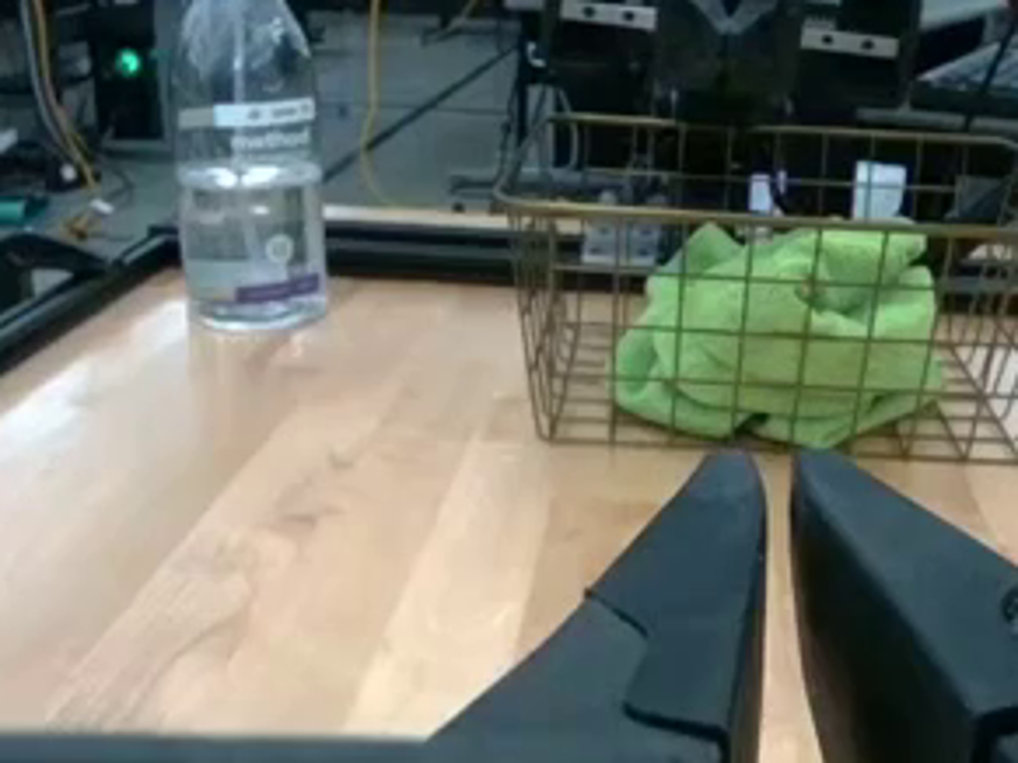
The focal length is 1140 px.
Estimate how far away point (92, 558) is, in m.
0.437
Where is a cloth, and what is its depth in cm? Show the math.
Location: (781, 337)
Endpoints: (628, 333), (929, 339)
Size in pixels = √((929 − 628)² + (339 − 333)²) = 301 px
Actual size ≈ 15.1 cm
Depth = focal length × actual size ÷ size in pixels = 1140 × 15.1 ÷ 301 = 57.2 cm
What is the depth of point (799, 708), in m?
0.376
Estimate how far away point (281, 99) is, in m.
0.652
